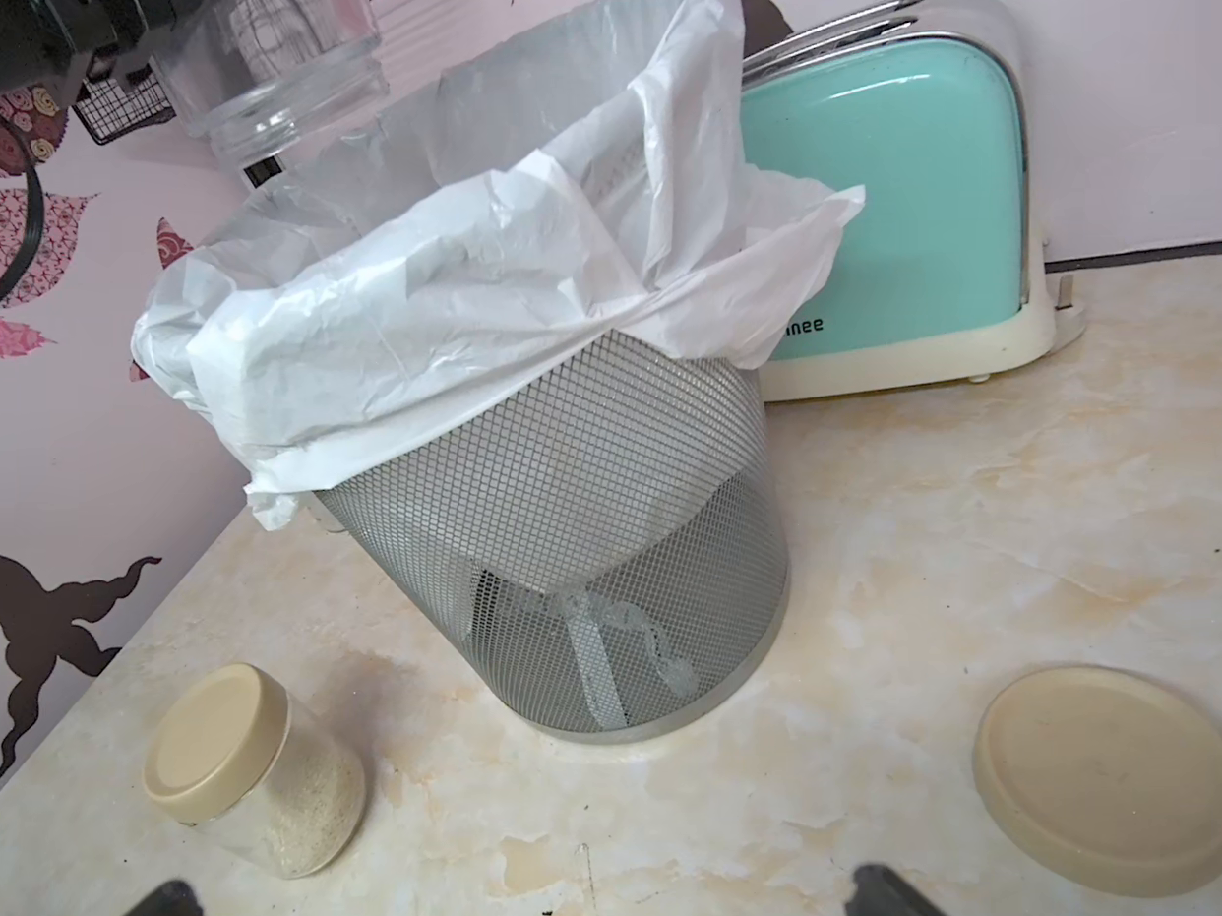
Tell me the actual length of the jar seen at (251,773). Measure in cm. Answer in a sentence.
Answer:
I'd guess 13.0 cm.
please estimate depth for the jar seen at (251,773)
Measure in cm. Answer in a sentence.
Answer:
The camera is 35.9 cm from the jar seen at (251,773).
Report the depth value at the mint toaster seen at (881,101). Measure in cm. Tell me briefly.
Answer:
About 35.7 cm from the camera.
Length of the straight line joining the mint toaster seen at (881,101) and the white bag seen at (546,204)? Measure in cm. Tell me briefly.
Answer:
29.2 cm or so.
